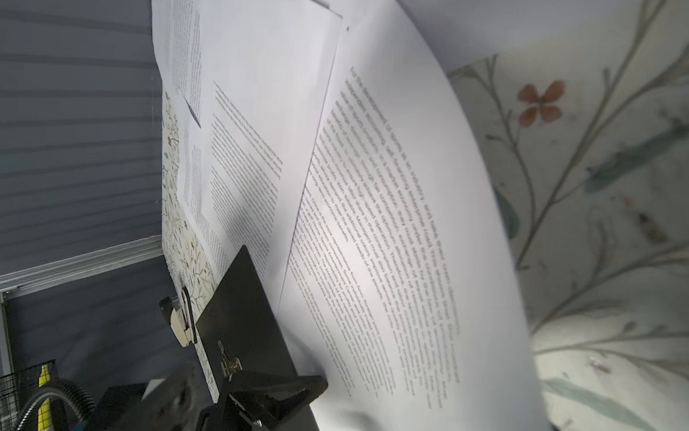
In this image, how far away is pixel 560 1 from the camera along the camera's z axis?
0.282ft

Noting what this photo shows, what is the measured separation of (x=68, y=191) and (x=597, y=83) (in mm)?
815

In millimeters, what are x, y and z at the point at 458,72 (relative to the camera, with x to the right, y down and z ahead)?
(43, -51, 112)

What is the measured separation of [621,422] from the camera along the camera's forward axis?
0.324ft

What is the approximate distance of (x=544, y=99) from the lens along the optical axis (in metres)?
0.094

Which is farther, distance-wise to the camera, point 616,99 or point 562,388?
point 562,388

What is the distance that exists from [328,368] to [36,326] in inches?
34.94

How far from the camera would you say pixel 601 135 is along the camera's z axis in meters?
0.086

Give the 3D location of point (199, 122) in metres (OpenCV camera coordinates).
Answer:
(-0.179, -0.106, 0.351)

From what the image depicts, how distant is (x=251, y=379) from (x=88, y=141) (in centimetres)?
54.0

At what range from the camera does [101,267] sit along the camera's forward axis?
805mm

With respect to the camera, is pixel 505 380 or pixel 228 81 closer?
pixel 505 380

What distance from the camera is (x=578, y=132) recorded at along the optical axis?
0.090m

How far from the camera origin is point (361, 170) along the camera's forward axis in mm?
164

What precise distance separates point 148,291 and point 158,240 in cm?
14.8

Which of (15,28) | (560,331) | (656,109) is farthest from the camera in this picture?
(15,28)

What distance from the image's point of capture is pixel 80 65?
16.24 inches

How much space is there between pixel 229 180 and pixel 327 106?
193mm

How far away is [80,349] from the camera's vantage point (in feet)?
2.351

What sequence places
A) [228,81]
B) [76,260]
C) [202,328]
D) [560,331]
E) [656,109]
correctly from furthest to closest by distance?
[76,260], [202,328], [228,81], [560,331], [656,109]

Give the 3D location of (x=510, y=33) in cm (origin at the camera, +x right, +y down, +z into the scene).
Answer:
(5.5, -5.6, 9.7)

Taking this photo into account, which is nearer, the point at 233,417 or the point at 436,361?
the point at 436,361

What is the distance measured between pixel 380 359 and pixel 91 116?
0.595m
